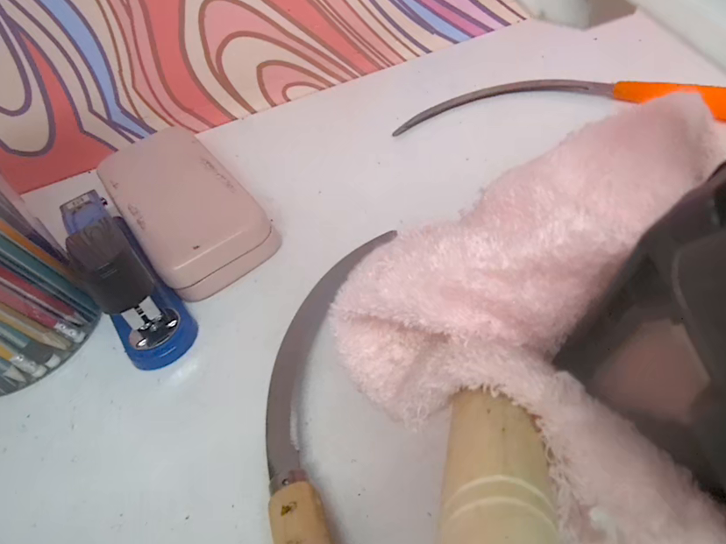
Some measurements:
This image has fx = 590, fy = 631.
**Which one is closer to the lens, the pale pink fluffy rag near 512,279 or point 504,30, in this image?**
The pale pink fluffy rag near 512,279.

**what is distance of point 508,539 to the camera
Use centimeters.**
About 8.9 cm.

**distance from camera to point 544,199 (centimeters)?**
About 12.9 cm.

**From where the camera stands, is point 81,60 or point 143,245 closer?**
Point 143,245.

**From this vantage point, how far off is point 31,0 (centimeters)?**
About 50.3 cm.

